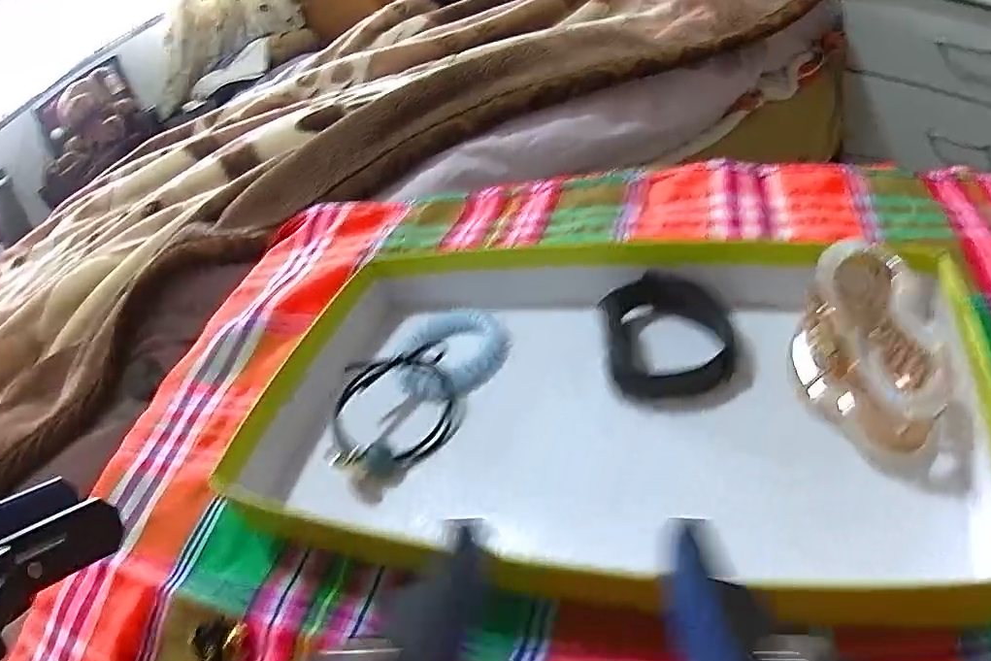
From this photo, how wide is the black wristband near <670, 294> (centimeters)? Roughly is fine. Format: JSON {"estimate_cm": 5}
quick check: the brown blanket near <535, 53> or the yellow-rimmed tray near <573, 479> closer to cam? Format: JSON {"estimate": "yellow-rimmed tray"}
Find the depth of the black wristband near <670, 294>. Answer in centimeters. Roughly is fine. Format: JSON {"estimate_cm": 25}
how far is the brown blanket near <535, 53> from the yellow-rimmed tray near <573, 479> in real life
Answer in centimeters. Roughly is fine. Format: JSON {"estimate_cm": 56}
